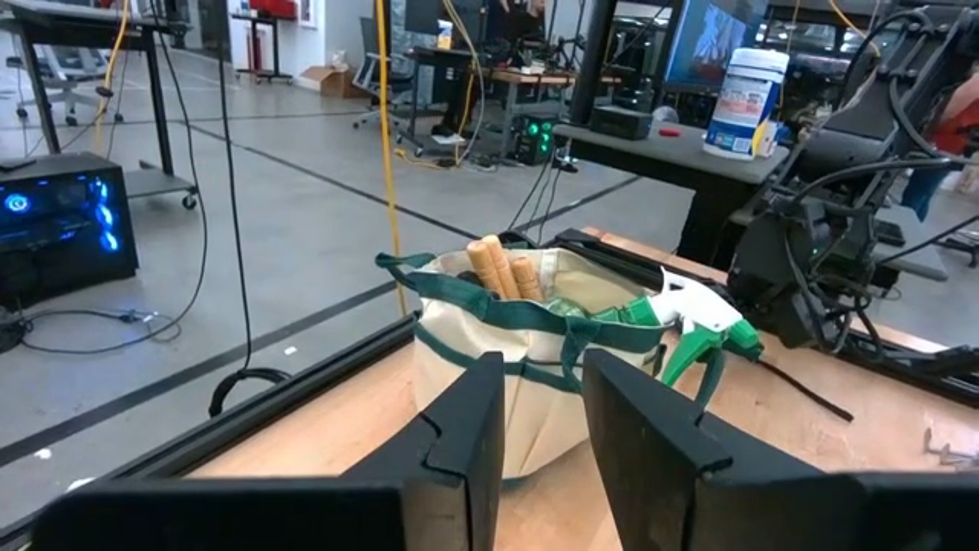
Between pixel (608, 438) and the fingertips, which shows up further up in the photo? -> In the photo, the fingertips appear further up.
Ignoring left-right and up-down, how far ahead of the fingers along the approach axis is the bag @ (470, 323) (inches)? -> 8.5 in more.
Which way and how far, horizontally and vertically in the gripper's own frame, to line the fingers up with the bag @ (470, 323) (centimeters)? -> Move the gripper 2.7 cm left and 9.1 cm down.
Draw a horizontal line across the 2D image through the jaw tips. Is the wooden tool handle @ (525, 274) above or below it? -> The wooden tool handle @ (525, 274) appears above the jaw tips in the 2D image.
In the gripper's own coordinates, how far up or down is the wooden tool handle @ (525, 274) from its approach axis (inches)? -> Shift 3.4 in down.
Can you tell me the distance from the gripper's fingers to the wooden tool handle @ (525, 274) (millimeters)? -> It measures 319 mm.
